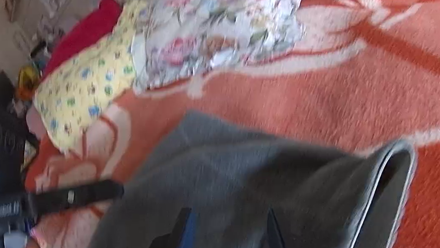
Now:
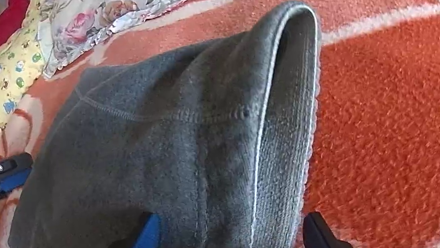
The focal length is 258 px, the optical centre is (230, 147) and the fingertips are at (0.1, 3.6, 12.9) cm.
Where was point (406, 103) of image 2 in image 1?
out of view
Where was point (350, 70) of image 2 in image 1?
[433, 181]
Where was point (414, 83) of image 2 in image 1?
out of view
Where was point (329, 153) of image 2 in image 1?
out of view
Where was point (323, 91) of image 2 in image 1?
[409, 198]
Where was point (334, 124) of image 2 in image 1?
[411, 232]
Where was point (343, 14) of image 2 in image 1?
[437, 112]
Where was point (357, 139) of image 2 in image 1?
out of view
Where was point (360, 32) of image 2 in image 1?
out of view
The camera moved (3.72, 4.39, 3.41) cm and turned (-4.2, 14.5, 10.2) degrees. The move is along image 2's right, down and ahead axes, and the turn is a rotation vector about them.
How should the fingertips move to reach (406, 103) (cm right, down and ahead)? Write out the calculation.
Match in image 1: out of view, so can't triangulate
Depth by eye ~ 13.5 cm
Right of the camera ~ 11.3 cm
Down from the camera ~ -2.8 cm
From the fingertips = (right, down, depth) - fingertips = (11.3, -2.8, 13.5) - (0.1, 3.6, 12.9) = (11.2, -6.4, 0.6) cm
Would closing now pinch that exact spot? no
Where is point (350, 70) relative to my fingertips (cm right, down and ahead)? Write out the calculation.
Match in image 1: (433, 181)
Lens distortion: too large to triangulate
Depth by eye ~ 16.8 cm
Right of the camera ~ 8.8 cm
Down from the camera ~ -5.6 cm
From the fingertips = (right, down, depth) - fingertips = (8.8, -5.6, 16.8) - (0.1, 3.6, 12.9) = (8.7, -9.2, 3.9) cm
Would closing now pinch that exact spot? no
